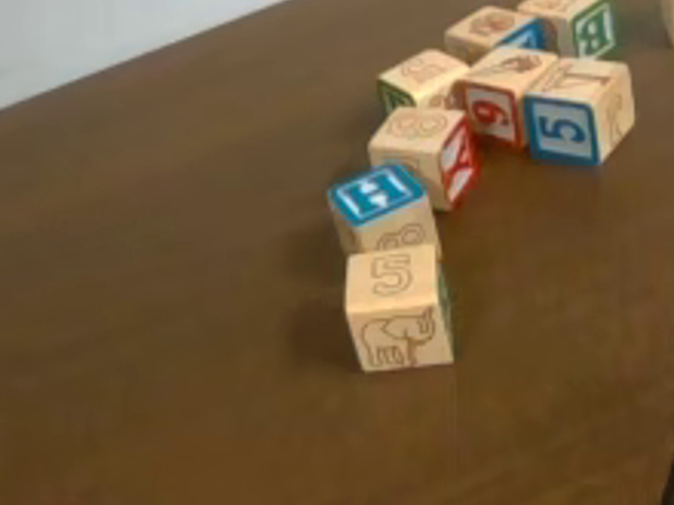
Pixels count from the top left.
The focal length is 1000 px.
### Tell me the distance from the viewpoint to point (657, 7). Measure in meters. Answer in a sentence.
Point (657, 7) has a depth from the camera of 0.508 m.

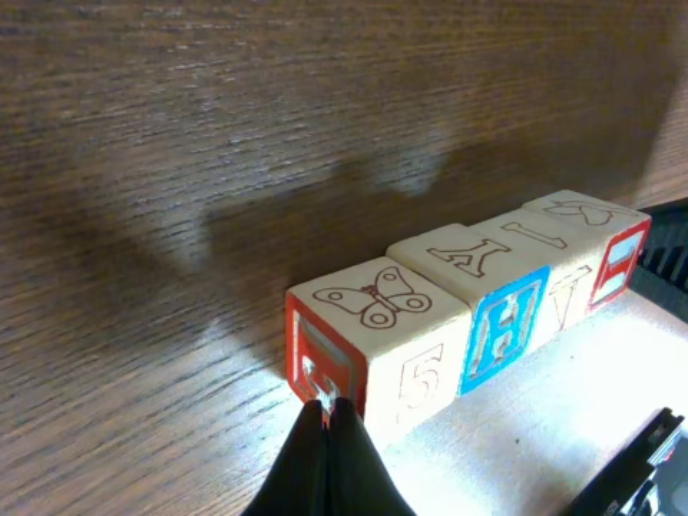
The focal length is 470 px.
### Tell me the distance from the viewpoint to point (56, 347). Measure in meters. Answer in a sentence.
Point (56, 347) has a depth from the camera of 0.078 m.

